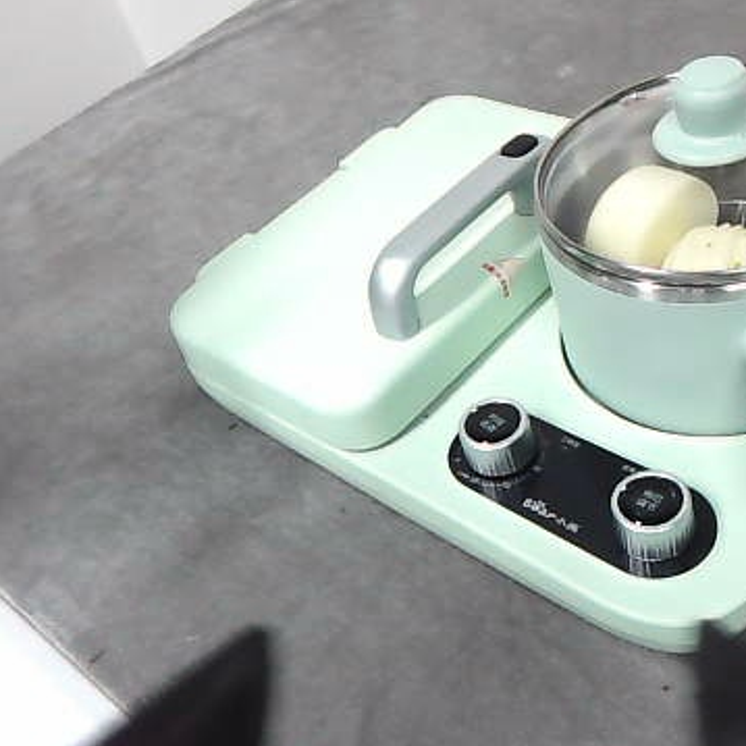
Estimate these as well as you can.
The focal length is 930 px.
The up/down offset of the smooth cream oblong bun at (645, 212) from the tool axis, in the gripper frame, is 0.010 m up.
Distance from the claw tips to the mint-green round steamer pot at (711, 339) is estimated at 0.276 m.
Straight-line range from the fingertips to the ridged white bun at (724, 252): 0.321 m.
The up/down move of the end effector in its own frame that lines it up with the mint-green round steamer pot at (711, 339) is 0.030 m down.
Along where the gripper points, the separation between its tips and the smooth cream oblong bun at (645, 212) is 0.327 m.
